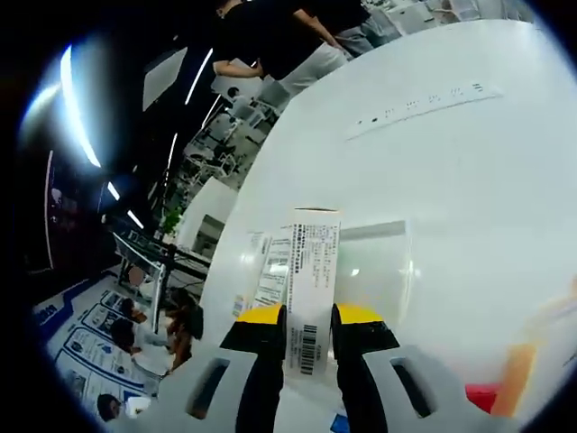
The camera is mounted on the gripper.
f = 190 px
(1) Am I right that the white barcode box at [315, 225] is wider than 4 cm?
Solution: No
(2) How far away from the viewer does the white barcode box at [315, 225] sit? Give it in cm.
Solution: About 11.1 cm
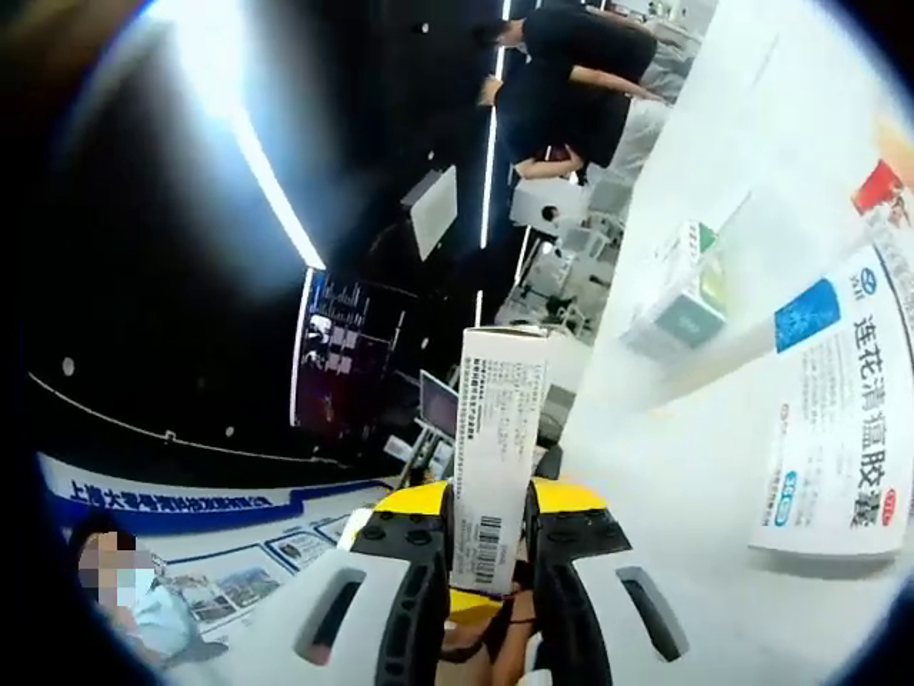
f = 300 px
(3) How far away from the viewer does the white barcode box at [503, 360] sit? Give it in cm.
Solution: About 10.1 cm
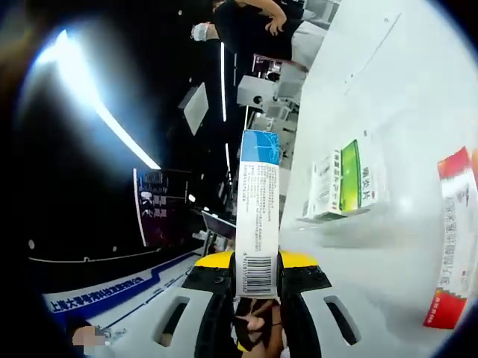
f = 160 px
(4) How far away from the viewer does the white barcode box sit? Give it in cm.
Solution: About 11.3 cm
